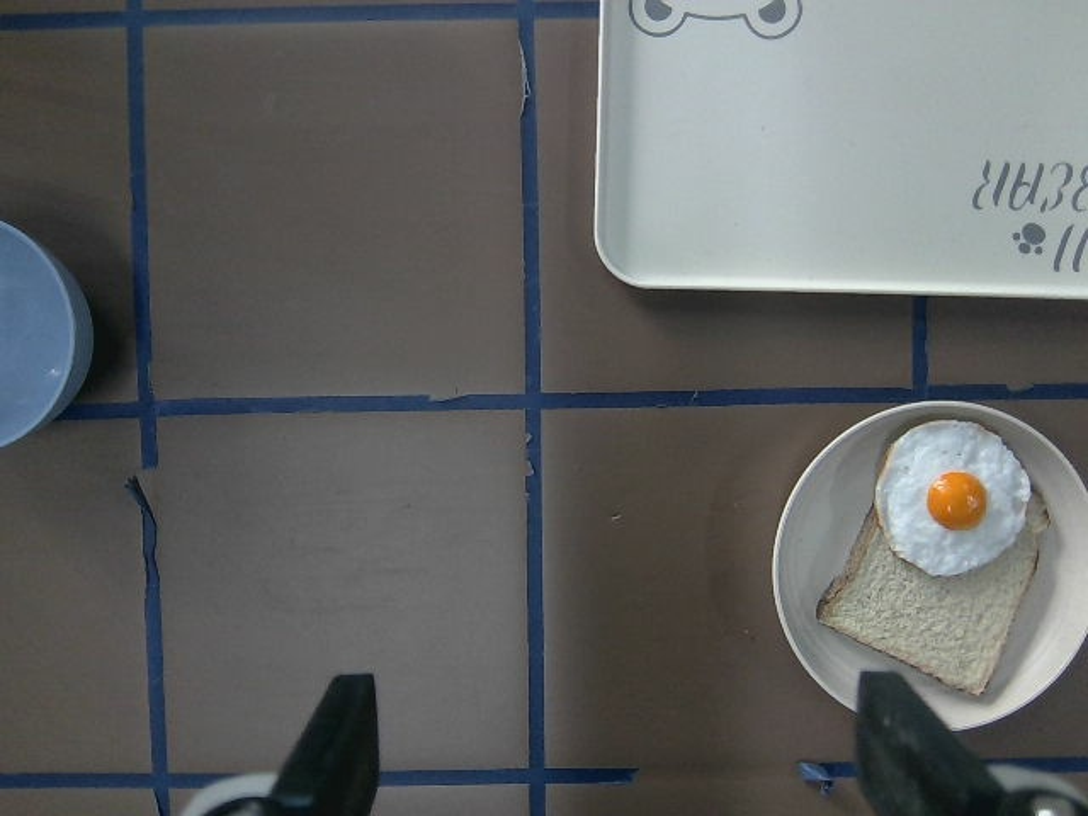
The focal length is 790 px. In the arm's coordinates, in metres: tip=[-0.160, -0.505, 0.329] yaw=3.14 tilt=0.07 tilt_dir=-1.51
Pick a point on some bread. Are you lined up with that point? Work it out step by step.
Bread: at (939, 624)
Where the gripper would land: (571, 482)
Gap right in the image ≈ 0.222 m
Gap up in the image ≈ -0.087 m
Image right, in the arm's axes = (cos(yaw), sin(yaw)) = (cos(3.14), sin(3.14)) = (-1.000, 0.002)
Image up, in the arm's axes = (-sin(yaw), cos(yaw)) = (-0.002, -1.000)
Move = gap right × image right + gap up × image up = 0.222 × (-1.000, 0.002) + (-0.087) × (-0.002, -1.000) = (-0.222, 0.087) m
New position = tip + move = (-0.160, -0.505) + (-0.222, 0.087) = (-0.382, -0.418) m
Distance to move = √((-0.222)² + 0.087²) = 0.238 m
Lined up (within 0.02 m)? 0.238 ≥ 0.02, so no
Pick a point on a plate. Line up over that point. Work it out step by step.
Plate: at (828, 502)
Where the gripper would land: (571, 482)
Gap right in the image ≈ 0.159 m
Gap up in the image ≈ -0.014 m
Image right, in the arm's axes = (cos(yaw), sin(yaw)) = (cos(3.14), sin(3.14)) = (-1.000, 0.002)
Image up, in the arm's axes = (-sin(yaw), cos(yaw)) = (-0.002, -1.000)
Move = gap right × image right + gap up × image up = 0.159 × (-1.000, 0.002) + (-0.014) × (-0.002, -1.000) = (-0.159, 0.014) m
New position = tip + move = (-0.160, -0.505) + (-0.159, 0.014) = (-0.319, -0.491) m
Distance to move = √((-0.159)² + 0.014²) = 0.160 m
Lined up before the move (within 0.02 m)? 0.160 ≥ 0.02, so no
